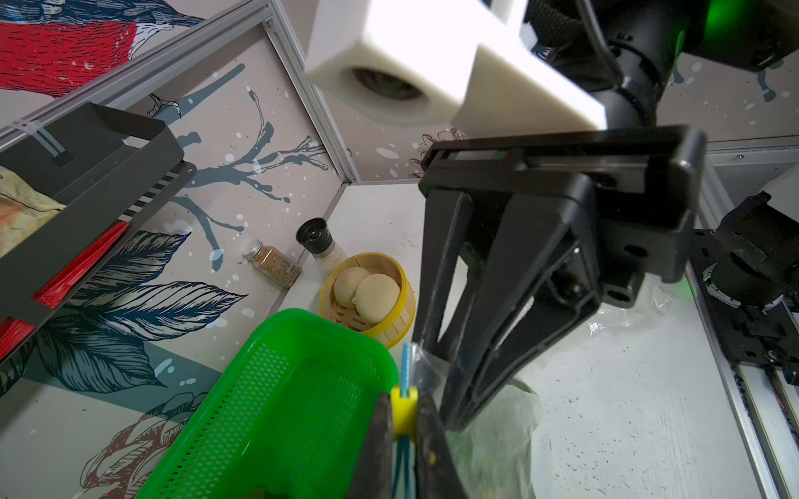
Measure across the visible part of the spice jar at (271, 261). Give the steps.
True size ≈ 11.1 cm
Endpoints: (251, 247), (295, 278)
Size in the image = √((295 − 251)² + (278 − 247)²) = 54 px
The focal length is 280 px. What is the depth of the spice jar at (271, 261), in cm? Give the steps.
Distance from the camera = focal length × true size / size in the image = 280 × 11.1 / 54 = 57.6 cm
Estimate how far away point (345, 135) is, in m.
0.789
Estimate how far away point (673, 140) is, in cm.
7.6
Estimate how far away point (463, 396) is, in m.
0.096
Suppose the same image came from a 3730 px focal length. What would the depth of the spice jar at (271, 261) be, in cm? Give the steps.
Distance from the camera = focal length × true size / size in the image = 3730 × 11.1 / 54 = 766.7 cm
